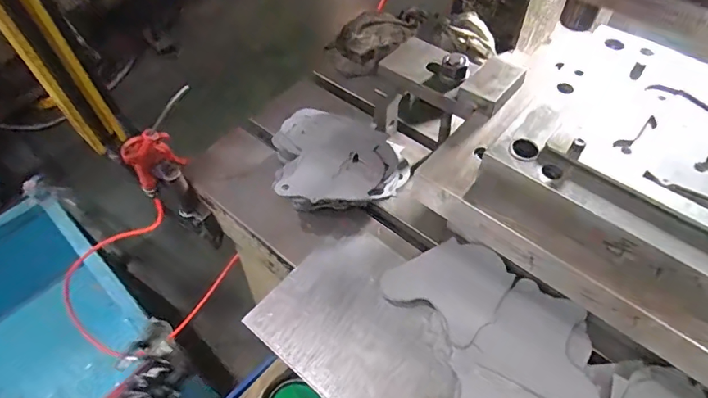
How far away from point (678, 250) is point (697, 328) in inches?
2.99

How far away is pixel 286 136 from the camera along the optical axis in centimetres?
65.3

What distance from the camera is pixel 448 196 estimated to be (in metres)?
0.514

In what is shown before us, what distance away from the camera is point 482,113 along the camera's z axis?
0.559 metres

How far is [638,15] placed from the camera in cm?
82.9

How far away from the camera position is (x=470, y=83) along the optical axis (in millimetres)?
571

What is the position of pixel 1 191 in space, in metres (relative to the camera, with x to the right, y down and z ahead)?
(-1.354, -0.030, 1.752)

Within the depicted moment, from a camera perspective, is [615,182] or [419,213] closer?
[615,182]

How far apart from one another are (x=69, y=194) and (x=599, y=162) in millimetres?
1458

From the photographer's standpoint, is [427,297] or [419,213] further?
[419,213]

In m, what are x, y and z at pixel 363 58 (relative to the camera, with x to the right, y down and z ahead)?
(0.017, -0.260, 0.846)

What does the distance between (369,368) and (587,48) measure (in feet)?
1.543

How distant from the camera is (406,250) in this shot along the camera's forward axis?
625 mm

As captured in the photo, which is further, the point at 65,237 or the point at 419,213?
the point at 65,237

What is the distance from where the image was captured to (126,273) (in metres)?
1.646

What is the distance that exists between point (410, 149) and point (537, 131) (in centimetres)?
27.0

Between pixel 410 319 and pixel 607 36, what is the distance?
1.409 feet

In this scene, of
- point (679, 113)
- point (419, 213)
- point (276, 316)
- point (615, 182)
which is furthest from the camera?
point (419, 213)

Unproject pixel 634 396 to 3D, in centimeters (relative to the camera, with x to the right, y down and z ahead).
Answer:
(29.3, 20.7, 47.7)

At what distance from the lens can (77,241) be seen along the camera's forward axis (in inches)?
57.26

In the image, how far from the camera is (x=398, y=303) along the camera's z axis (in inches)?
22.51

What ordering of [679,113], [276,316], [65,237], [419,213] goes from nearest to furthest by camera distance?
[679,113]
[276,316]
[419,213]
[65,237]

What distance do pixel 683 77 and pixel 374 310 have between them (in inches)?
17.58
